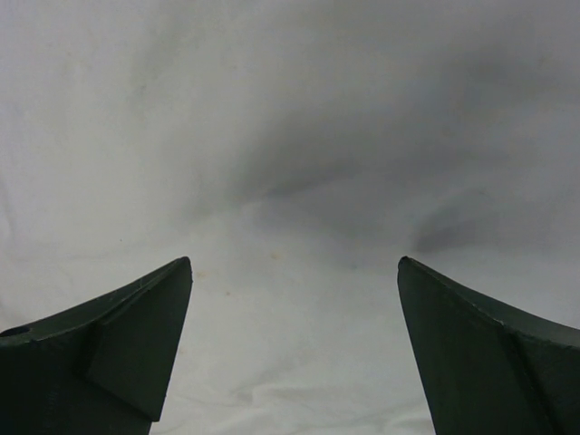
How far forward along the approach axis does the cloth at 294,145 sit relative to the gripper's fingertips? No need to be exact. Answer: 0.04 m.
